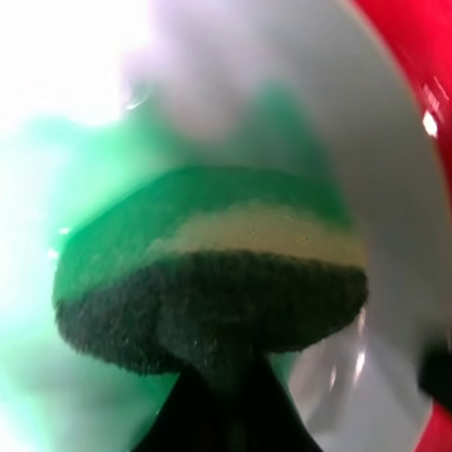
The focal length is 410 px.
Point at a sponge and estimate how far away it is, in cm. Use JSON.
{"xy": [210, 276], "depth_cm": 7.5}
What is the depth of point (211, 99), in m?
0.08
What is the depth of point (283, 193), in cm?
9.0
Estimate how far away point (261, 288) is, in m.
0.08
